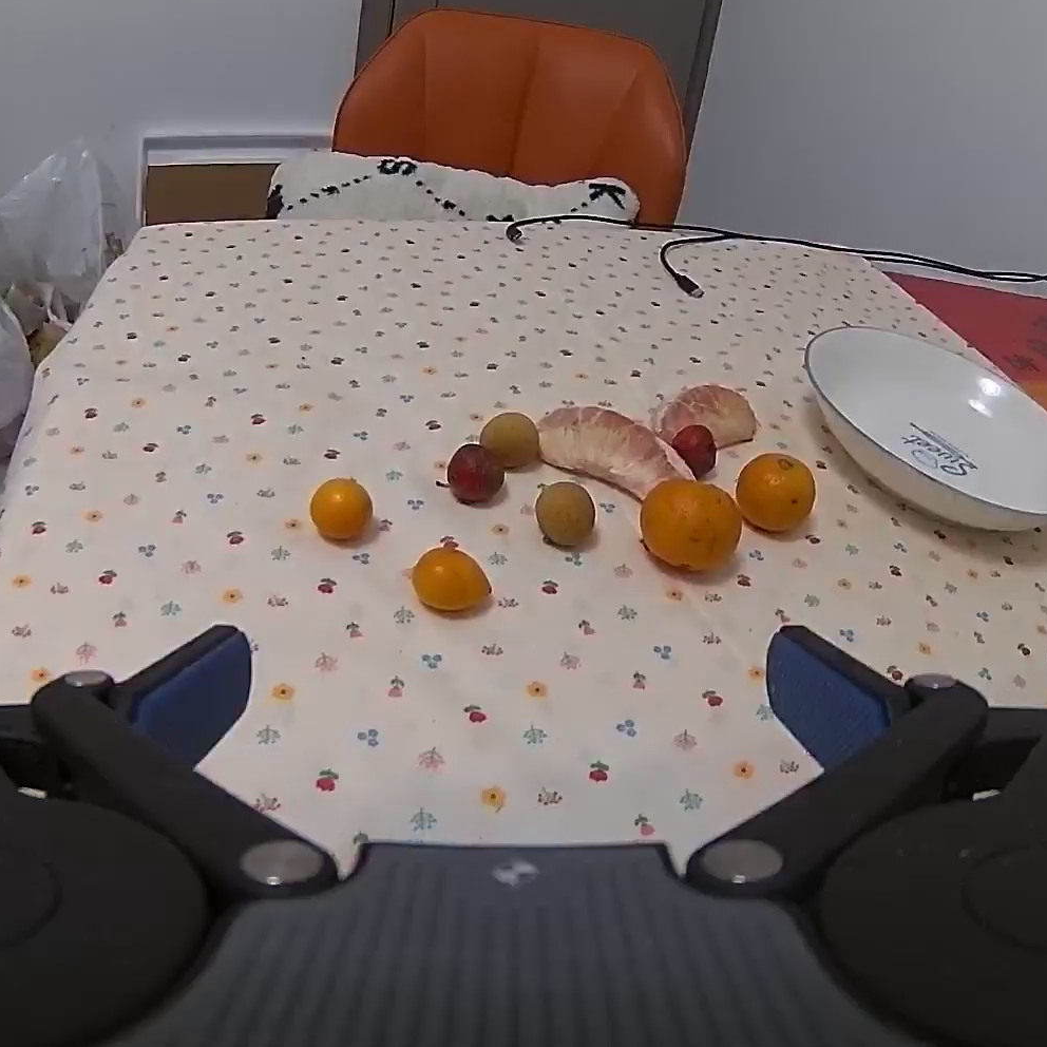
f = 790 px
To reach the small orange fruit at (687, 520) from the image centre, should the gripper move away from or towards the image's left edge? away from
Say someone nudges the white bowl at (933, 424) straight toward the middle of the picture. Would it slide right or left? left
